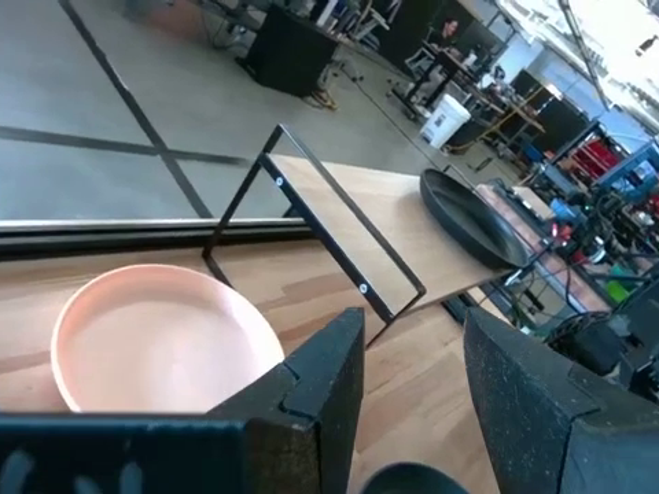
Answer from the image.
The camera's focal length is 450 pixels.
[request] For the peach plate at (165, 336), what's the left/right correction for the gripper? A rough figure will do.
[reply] 20 centimetres to the left
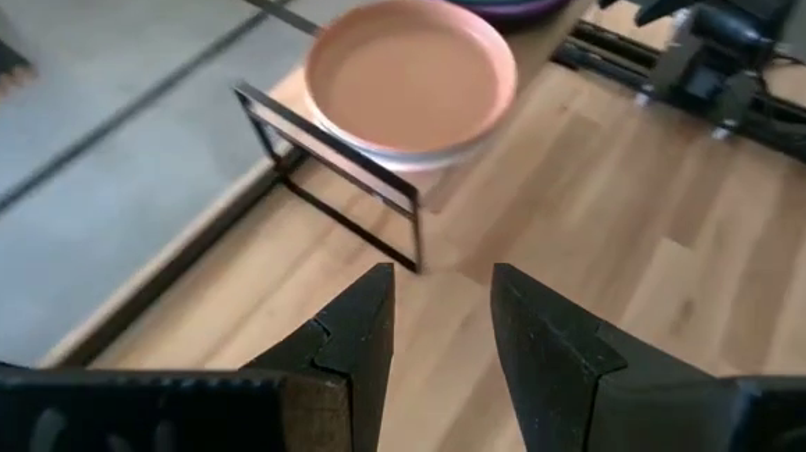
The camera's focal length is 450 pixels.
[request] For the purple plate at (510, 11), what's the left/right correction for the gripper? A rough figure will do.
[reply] 9 centimetres to the right
